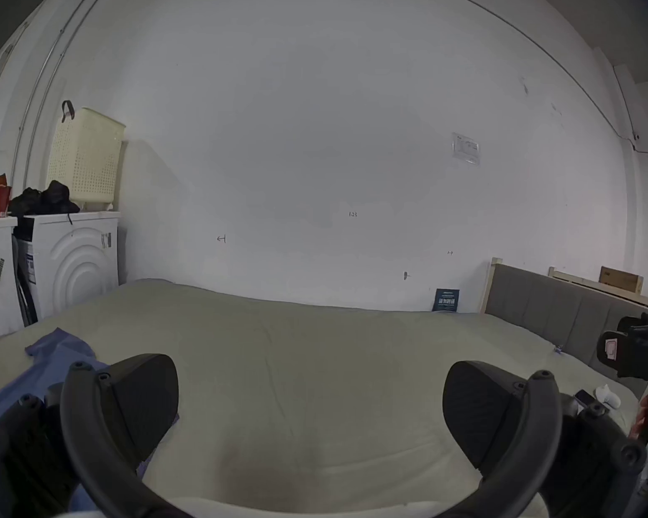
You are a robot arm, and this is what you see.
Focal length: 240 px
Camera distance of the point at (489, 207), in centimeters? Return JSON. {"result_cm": 125.0}
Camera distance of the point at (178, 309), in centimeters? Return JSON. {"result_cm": 80.7}
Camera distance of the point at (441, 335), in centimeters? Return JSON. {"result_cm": 90.8}
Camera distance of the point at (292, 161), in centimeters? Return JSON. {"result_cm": 110.0}
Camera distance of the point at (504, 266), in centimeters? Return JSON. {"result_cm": 114.7}
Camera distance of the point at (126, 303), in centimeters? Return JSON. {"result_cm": 71.6}
